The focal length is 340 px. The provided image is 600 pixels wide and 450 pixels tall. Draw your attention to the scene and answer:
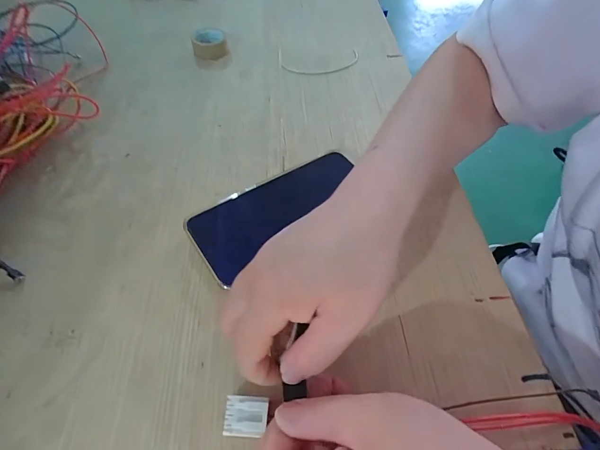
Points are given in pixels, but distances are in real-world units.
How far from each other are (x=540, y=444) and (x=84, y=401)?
0.906ft

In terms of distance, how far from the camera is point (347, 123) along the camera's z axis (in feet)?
1.20

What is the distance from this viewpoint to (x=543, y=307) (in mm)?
330

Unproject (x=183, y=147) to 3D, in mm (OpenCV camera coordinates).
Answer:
(-115, -77, 336)

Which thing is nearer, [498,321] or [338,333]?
[338,333]

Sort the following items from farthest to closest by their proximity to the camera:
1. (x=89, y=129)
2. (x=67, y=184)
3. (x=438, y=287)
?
(x=89, y=129) → (x=67, y=184) → (x=438, y=287)

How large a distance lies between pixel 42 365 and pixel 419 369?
0.24m

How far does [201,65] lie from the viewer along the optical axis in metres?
0.43

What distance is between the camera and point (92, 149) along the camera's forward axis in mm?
335

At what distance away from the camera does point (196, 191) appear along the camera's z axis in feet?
1.02

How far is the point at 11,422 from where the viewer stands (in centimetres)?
19.8

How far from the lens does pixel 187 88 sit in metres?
0.40

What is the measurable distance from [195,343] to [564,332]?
287 millimetres

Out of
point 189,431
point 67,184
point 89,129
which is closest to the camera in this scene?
point 189,431

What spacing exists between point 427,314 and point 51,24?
0.56 m

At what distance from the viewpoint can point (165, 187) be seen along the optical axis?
31.1 cm

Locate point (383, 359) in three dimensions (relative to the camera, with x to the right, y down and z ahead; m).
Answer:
(0.055, 0.089, 0.225)

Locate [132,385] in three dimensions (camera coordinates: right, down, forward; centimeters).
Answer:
(-10.6, 10.2, 21.6)

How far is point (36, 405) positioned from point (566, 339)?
379 mm

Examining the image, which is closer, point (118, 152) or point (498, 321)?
point (498, 321)

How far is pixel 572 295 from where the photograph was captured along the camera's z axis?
0.27m

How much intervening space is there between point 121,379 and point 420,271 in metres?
0.22

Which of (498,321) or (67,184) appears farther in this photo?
(67,184)
